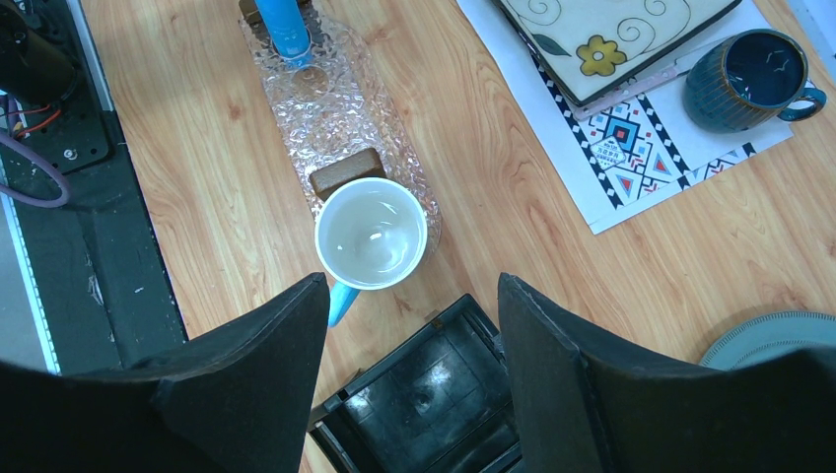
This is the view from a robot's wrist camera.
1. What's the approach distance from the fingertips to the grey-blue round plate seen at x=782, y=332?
about 9.6 centimetres
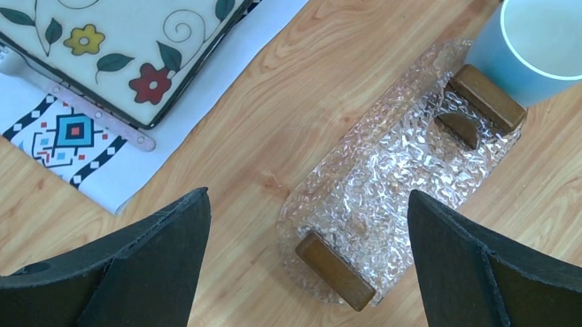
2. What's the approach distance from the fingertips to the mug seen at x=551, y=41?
about 18.7 centimetres
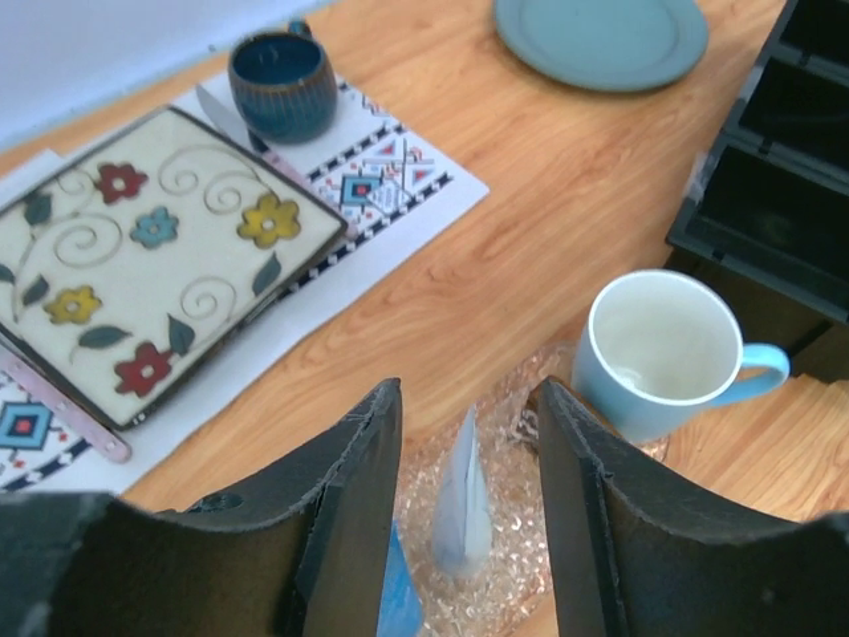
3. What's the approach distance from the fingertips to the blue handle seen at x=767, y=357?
about 10.1 centimetres
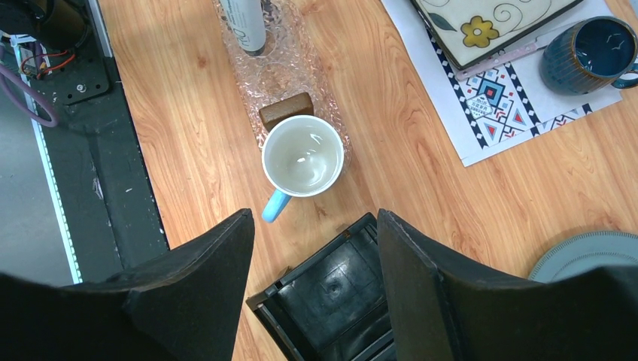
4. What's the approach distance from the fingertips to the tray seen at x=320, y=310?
about 5.1 centimetres
